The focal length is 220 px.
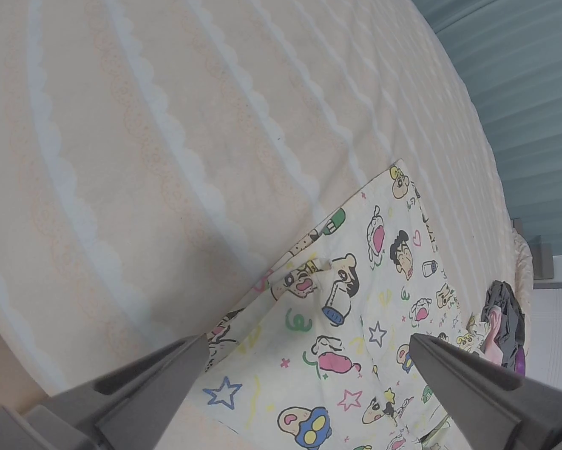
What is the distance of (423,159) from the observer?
311mm

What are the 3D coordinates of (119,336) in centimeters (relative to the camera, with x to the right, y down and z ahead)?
(-9.8, 6.4, 10.7)

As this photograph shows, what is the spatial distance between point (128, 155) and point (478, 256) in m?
0.667

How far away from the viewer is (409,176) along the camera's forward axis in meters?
0.264

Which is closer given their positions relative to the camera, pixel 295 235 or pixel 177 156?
pixel 177 156

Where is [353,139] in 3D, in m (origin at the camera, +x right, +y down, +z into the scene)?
(0.078, -0.095, 0.226)

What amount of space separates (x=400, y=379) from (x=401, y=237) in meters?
0.177

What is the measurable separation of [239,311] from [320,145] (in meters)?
0.161

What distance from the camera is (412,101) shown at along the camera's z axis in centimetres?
33.4

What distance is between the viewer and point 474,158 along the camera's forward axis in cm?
52.6

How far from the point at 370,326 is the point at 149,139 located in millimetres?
249

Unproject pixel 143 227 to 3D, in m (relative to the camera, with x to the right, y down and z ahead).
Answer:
(-0.085, 0.001, 0.125)

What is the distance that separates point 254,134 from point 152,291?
0.135m

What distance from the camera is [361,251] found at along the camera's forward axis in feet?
0.653

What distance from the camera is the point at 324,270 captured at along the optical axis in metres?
0.169

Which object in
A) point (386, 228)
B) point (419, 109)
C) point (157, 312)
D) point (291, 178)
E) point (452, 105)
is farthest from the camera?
point (452, 105)

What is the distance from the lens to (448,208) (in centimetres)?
33.9

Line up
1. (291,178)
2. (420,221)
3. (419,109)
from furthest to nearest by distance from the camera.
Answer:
(419,109), (420,221), (291,178)

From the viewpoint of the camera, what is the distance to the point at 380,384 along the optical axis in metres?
0.190

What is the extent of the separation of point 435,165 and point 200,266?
40.9 cm

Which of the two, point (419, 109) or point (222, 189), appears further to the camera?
point (419, 109)

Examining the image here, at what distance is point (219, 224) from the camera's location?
150mm

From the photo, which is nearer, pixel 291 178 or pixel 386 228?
pixel 291 178
